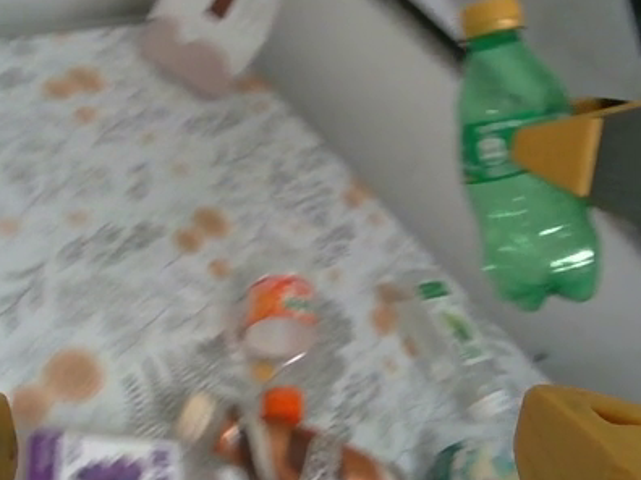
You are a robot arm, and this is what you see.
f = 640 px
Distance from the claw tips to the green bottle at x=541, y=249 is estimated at 0.266 m.
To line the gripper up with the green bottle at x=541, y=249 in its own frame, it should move 0.141 m right and 0.094 m down.
